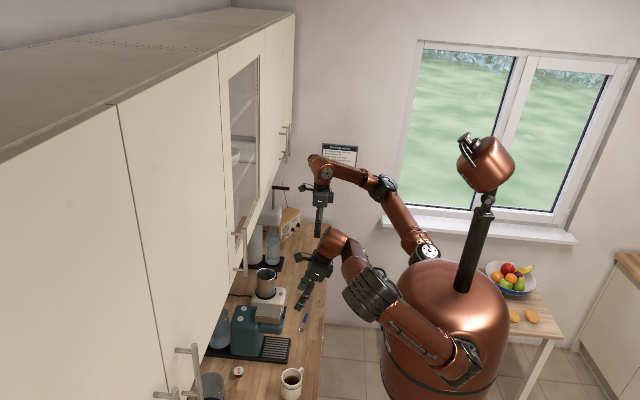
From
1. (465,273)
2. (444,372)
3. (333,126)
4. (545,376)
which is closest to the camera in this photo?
(444,372)

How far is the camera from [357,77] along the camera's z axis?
2.158 m

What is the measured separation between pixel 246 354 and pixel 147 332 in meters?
1.082

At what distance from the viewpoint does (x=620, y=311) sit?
2524mm

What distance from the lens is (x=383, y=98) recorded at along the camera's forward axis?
2203 millimetres

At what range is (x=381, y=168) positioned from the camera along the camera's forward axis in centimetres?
240.6

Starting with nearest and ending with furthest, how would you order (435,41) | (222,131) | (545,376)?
(222,131), (435,41), (545,376)

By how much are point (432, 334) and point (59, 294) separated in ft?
2.681

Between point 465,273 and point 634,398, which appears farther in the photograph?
point 634,398

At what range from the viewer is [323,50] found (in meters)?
2.103

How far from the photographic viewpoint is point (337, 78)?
216.8 cm

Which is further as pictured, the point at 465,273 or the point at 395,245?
the point at 395,245

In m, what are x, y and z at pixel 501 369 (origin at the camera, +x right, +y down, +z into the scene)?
(1.284, 1.199, 2.791)

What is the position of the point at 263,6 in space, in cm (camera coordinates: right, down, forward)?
(-28.9, -99.1, 202.1)

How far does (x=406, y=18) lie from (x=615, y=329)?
235.8cm

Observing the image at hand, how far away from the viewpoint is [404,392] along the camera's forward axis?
4.229ft

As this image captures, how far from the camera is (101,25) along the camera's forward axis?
38.29 inches

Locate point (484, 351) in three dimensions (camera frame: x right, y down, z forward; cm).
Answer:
(47.2, 43.4, 113.1)

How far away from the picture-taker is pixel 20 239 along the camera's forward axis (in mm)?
346

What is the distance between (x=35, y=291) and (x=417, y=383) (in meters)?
1.139

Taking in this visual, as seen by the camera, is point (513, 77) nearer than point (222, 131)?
No

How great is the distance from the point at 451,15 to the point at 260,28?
1.159 meters

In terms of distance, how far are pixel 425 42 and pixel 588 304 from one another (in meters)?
2.187
